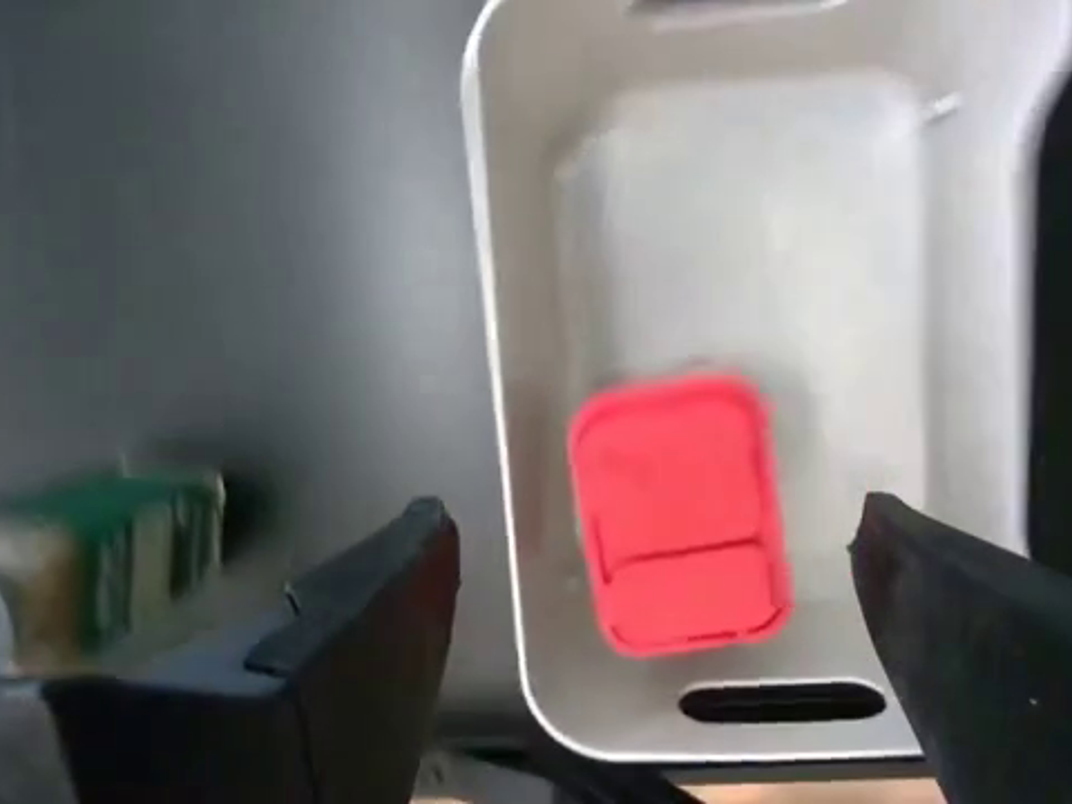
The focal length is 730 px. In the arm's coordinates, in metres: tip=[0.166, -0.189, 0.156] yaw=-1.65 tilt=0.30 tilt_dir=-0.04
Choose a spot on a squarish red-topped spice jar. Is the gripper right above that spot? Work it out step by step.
Squarish red-topped spice jar: at (680, 512)
Spot straight below the gripper: (635, 478)
Offset right in the image ≈ 0.011 m
Offset up in the image ≈ -0.008 m
Image right, in the arm's axes = (cos(yaw), sin(yaw)) = (cos(-1.65), sin(-1.65)) = (-0.079, -0.997)
Image up, in the arm's axes = (-sin(yaw), cos(yaw)) = (0.997, -0.079)
Move = offset right × image right + offset up × image up = 0.011 × (-0.079, -0.997) + (-0.008) × (0.997, -0.079) = (-0.009, -0.010) m
New position = tip + move = (0.166, -0.189) + (-0.009, -0.010) = (0.157, -0.199) m
Distance to move = √((-0.009)² + (-0.010)²) = 0.013 m
Lined up (within 0.02 m)? 0.013 < 0.02, so yes
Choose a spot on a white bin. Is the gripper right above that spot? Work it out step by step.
White bin: at (534, 266)
Spot straight below the gripper: (635, 478)
Offset right in the image ≈ -0.030 m
Offset up in the image ≈ 0.060 m
Image right, in the arm's axes = (cos(yaw), sin(yaw)) = (cos(-1.65), sin(-1.65)) = (-0.079, -0.997)
Image up, in the arm's axes = (-sin(yaw), cos(yaw)) = (0.997, -0.079)
Move = offset right × image right + offset up × image up = -0.030 × (-0.079, -0.997) + 0.060 × (0.997, -0.079) = (0.062, 0.025) m
New position = tip + move = (0.166, -0.189) + (0.062, 0.025) = (0.228, -0.164) m
Distance to move = √(0.062² + 0.025²) = 0.067 m
Lined up (within 0.02 m)? 0.067 ≥ 0.02, so no
